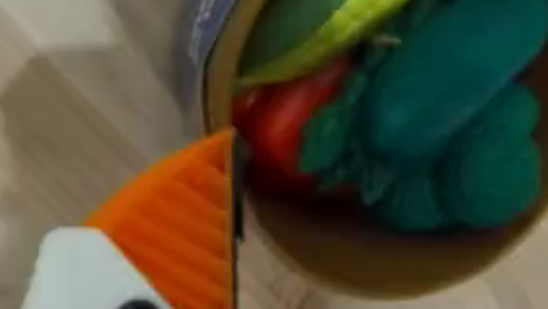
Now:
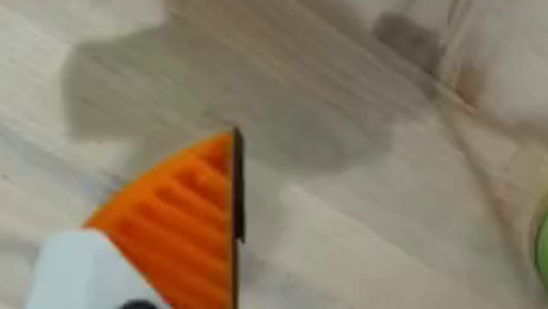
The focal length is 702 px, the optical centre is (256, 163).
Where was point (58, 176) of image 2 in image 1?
out of view
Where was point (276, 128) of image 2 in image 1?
out of view
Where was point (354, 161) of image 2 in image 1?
out of view
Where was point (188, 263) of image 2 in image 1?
on the gripper
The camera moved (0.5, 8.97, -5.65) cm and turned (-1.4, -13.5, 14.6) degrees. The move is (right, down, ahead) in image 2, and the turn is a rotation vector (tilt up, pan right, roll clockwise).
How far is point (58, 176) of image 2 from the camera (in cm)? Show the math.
Match in image 1: out of view, so can't triangulate
Estimated depth ≈ 35.7 cm
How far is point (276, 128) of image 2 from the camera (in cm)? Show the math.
Match in image 1: out of view, so can't triangulate
Estimated depth ≈ 37.6 cm
